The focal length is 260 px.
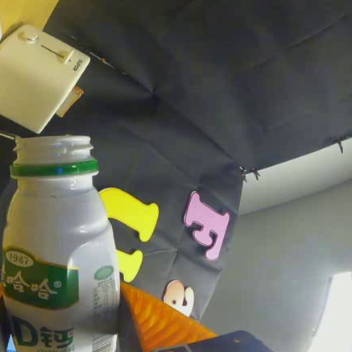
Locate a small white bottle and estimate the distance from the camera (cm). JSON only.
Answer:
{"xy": [58, 267], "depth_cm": 8.6}

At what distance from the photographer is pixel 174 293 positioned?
3.817 ft

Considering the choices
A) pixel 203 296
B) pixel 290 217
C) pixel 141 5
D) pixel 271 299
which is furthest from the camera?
pixel 290 217

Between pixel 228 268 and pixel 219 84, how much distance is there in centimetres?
218.8

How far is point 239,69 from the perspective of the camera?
1.29 meters

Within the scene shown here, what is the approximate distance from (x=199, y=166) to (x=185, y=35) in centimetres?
85.0

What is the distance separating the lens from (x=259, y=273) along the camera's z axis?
255.2cm

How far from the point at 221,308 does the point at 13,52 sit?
2877mm

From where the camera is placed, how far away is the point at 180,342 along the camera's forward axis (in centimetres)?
8.7

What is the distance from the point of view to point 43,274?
84 millimetres

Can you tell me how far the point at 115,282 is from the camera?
11.1cm

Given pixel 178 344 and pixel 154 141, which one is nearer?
pixel 178 344

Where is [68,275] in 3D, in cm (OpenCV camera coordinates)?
(-3.8, 4.4, 8.8)

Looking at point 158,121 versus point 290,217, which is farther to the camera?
point 290,217

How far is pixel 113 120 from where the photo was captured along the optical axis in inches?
46.99

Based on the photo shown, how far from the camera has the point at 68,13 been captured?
0.97m

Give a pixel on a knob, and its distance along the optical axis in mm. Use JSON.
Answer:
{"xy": [29, 37], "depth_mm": 491}

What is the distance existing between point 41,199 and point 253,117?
64.55 inches

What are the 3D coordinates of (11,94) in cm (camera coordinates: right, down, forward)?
(-40.3, -25.1, 55.1)
